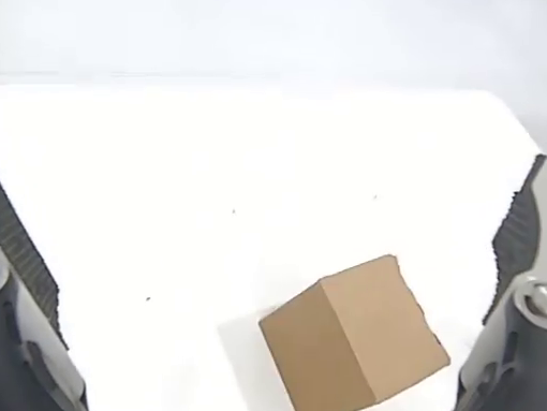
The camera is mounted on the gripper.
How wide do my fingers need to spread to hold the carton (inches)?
Maybe 4.3 inches.

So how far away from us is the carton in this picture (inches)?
It's about 12.4 inches away.

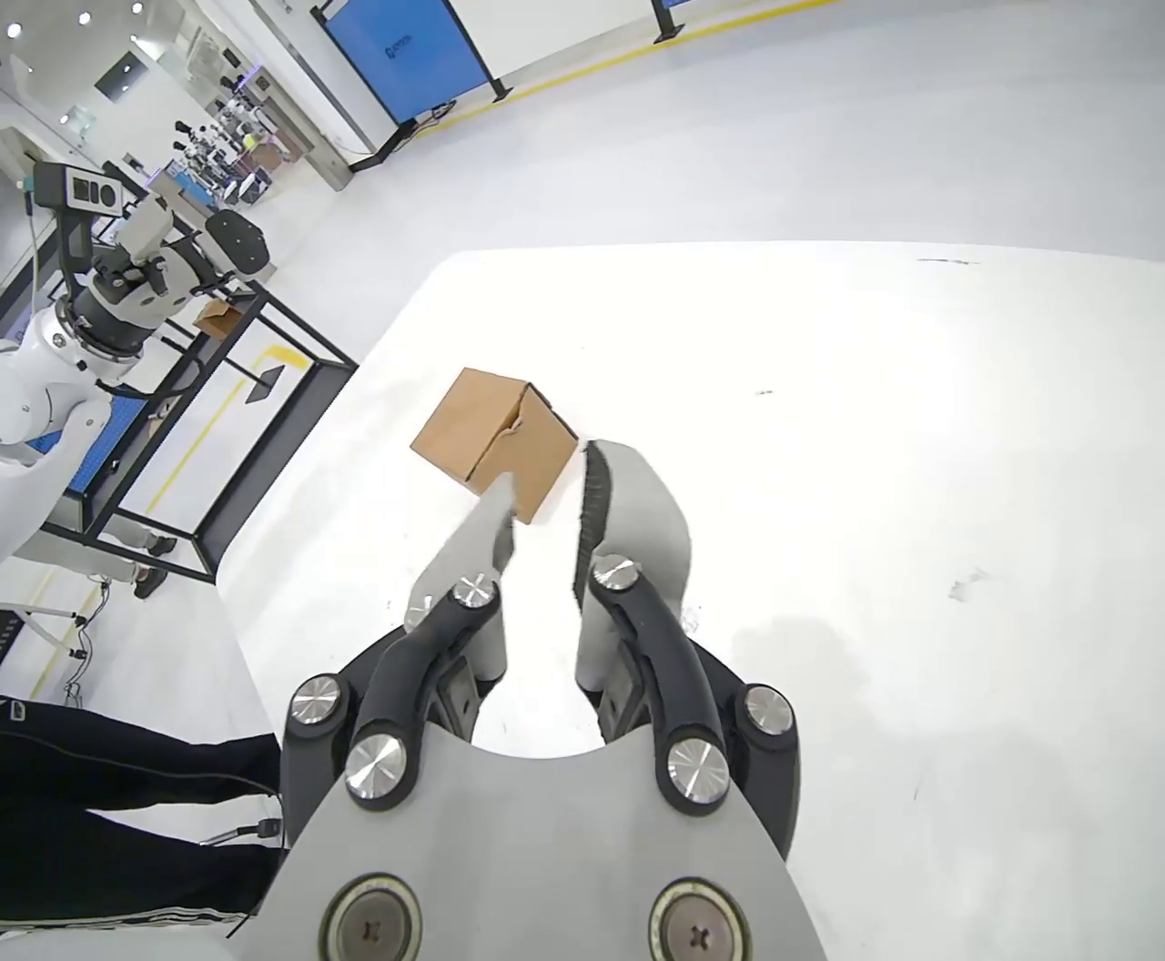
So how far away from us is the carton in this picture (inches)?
It's about 12.1 inches away.

